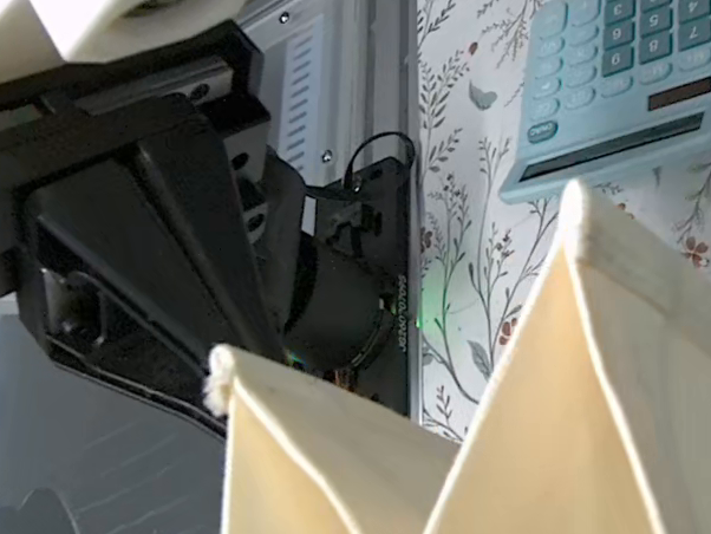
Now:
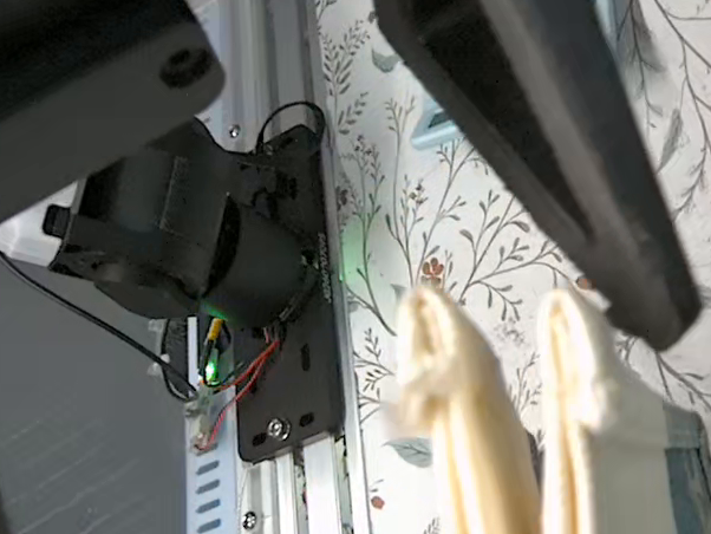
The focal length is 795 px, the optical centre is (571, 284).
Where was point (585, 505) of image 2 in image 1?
moved
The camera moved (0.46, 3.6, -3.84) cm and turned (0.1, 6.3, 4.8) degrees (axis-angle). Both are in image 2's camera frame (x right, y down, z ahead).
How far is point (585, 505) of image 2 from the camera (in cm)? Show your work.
Same point in image 1: it moved, so can't triangulate
Depth ≈ 7.9 cm
